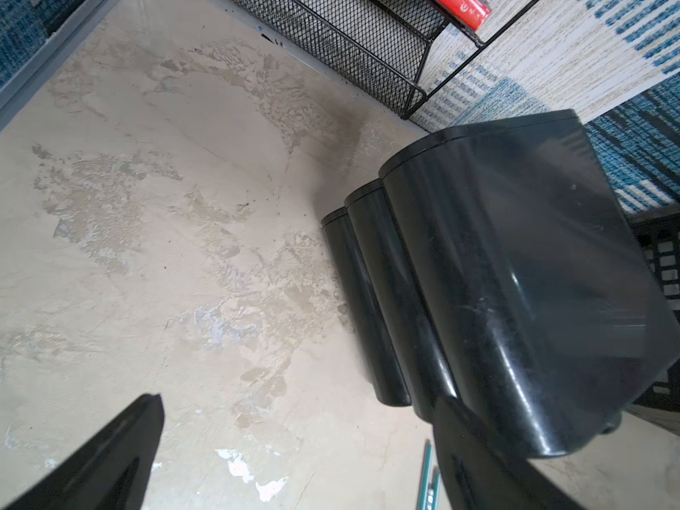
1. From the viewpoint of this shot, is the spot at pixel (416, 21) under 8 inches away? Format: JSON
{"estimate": false}
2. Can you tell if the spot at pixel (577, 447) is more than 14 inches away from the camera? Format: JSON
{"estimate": false}
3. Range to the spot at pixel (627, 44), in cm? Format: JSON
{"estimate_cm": 34.6}
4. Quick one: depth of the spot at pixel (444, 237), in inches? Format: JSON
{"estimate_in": 7.7}
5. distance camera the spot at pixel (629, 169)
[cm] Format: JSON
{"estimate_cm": 46.8}
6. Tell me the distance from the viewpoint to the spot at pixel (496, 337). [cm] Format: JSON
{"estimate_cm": 18.2}
